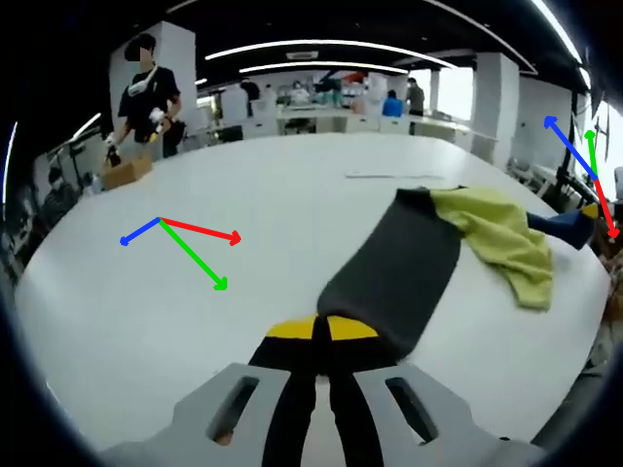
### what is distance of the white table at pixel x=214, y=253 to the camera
about 265 millimetres

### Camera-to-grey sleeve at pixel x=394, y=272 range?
about 213 millimetres

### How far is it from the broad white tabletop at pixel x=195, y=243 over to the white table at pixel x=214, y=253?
about 51 millimetres

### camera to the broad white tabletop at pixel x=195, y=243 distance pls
about 282 millimetres

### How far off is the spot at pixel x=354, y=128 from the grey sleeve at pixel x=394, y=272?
about 2272 millimetres

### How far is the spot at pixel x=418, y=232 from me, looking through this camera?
about 273 millimetres

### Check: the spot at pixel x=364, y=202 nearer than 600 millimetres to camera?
yep

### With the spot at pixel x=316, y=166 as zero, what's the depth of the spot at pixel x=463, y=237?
about -261 millimetres

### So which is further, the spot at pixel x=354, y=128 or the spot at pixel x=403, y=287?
the spot at pixel x=354, y=128

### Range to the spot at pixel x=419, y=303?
about 179 millimetres

